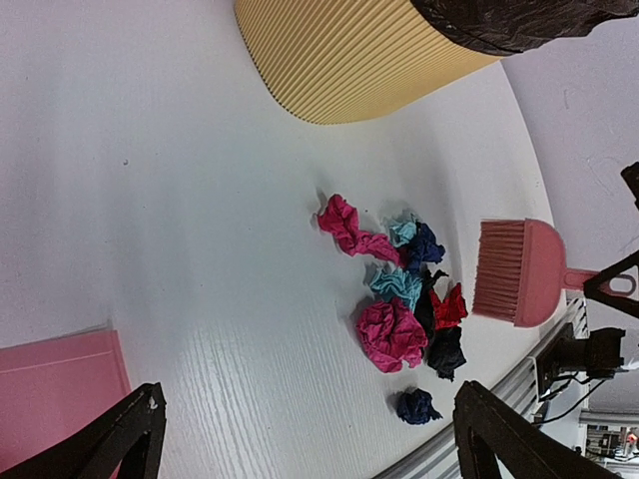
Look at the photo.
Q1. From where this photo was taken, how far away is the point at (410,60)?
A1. about 21.6 centimeters

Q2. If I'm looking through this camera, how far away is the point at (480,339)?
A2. about 39.8 centimeters

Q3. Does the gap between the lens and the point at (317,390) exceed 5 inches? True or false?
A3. true

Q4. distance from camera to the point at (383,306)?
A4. about 30.2 centimeters

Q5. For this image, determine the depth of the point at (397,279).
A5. about 31.4 centimeters

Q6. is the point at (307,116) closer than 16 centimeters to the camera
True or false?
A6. false

